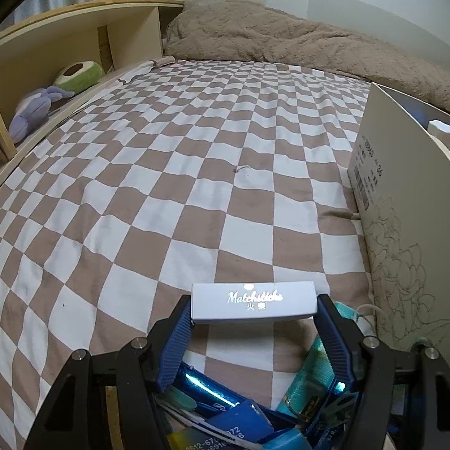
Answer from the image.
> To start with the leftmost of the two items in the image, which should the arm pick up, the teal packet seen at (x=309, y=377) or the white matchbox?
the white matchbox
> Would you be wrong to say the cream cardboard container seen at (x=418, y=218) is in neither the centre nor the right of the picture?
yes
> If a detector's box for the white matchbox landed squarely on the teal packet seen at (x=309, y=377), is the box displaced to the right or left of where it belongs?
right
